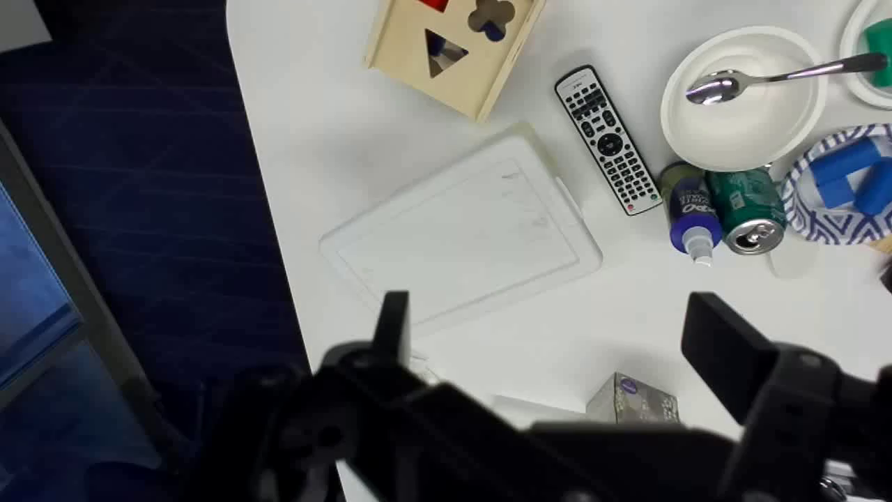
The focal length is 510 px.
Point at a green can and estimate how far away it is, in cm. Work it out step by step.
Pixel: (744, 192)
Edges: (738, 172), (762, 253)
Apparent size = √((762 − 738)² + (253 − 172)²) = 84 px
Real size ≈ 9.4 cm
Depth = focal length × real size / apparent size = 510 × 9.4 / 84 = 57.1 cm
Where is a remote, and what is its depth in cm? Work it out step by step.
Pixel: (580, 91)
Edges: (570, 73), (647, 210)
Apparent size = √((647 − 570)² + (210 − 73)²) = 157 px
Real size ≈ 20.1 cm
Depth = focal length × real size / apparent size = 510 × 20.1 / 157 = 65.3 cm
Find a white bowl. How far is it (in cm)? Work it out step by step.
Pixel: (735, 134)
Edges: (720, 34), (765, 164)
Apparent size = √((765 − 720)² + (164 − 34)²) = 138 px
Real size ≈ 15.0 cm
Depth = focal length × real size / apparent size = 510 × 15.0 / 138 = 55.4 cm
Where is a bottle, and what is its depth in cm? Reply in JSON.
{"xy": [695, 225], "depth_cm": 52.7}
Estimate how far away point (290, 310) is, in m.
2.009
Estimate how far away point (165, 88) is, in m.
1.589
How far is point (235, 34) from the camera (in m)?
0.677
